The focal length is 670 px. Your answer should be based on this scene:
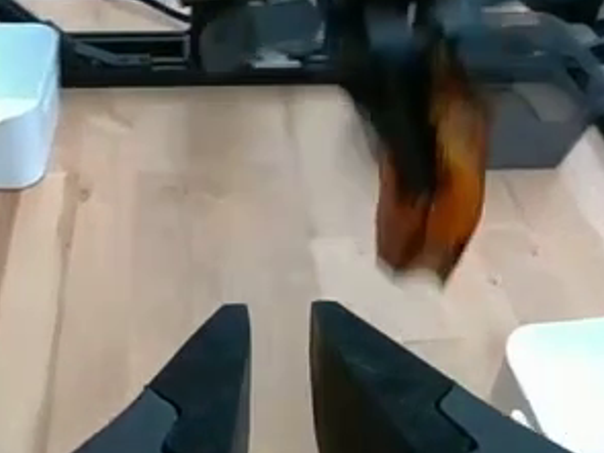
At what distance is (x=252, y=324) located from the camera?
0.471 meters

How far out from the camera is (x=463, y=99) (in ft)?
0.947

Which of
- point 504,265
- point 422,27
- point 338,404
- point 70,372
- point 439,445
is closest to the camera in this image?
point 439,445

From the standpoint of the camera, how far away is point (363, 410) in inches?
3.12

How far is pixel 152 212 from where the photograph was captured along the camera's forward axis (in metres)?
0.535

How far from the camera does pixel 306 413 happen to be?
431 millimetres

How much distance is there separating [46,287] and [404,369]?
43.6 cm

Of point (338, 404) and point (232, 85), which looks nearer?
point (338, 404)

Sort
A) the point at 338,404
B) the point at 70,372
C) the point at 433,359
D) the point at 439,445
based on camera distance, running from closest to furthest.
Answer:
the point at 439,445 < the point at 338,404 < the point at 70,372 < the point at 433,359

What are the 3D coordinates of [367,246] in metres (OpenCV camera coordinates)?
(0.049, 0.016, 0.536)

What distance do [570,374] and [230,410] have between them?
0.412m

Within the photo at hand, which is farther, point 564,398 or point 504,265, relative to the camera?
point 504,265

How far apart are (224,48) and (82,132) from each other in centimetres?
36.1

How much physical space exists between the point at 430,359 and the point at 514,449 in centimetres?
41.6

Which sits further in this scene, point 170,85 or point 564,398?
point 170,85

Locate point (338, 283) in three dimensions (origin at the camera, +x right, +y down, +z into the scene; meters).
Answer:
(0.025, 0.043, 0.508)

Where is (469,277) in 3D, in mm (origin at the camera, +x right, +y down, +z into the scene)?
(125, 39, 528)

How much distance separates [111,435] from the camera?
0.203 ft

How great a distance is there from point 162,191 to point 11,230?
0.418 feet

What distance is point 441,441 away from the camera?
66 mm

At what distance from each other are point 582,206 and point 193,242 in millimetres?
332

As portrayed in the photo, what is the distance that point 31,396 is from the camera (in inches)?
16.14

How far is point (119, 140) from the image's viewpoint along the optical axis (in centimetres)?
59.1
